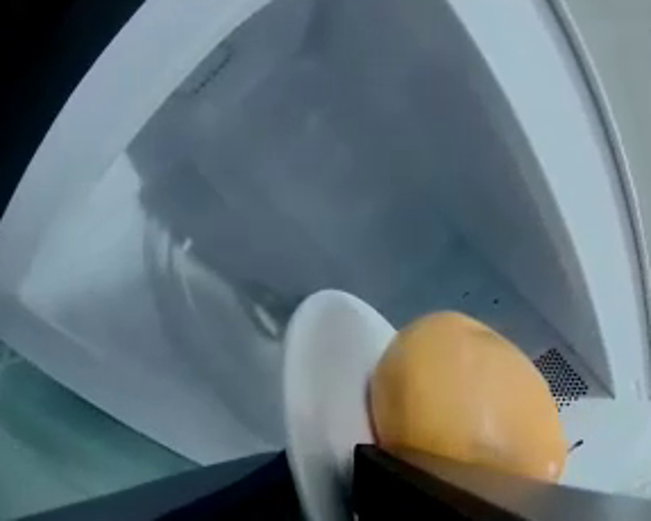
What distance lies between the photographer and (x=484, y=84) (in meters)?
0.098

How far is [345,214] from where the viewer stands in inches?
15.16

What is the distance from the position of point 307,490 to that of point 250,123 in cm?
32.9

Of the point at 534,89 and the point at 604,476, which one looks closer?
the point at 534,89

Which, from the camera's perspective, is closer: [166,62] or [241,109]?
[166,62]

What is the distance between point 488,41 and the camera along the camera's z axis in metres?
0.090

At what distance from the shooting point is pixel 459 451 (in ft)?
0.323

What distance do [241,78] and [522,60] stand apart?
0.828ft

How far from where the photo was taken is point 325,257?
1.331 feet

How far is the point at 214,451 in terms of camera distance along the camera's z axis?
0.167 metres

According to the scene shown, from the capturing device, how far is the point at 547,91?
0.097m

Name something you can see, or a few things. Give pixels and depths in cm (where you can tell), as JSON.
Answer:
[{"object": "plate", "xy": [316, 393]}, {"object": "food", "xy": [466, 393], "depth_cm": 10.5}]

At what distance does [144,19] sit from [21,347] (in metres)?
0.144

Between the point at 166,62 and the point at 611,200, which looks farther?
the point at 611,200

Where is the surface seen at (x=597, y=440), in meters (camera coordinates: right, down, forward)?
(0.200, 0.128, 0.191)

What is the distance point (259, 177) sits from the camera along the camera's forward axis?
0.358m

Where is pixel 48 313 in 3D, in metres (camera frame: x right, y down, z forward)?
(-0.116, 0.020, 0.119)

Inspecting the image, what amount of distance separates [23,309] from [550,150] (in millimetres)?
211
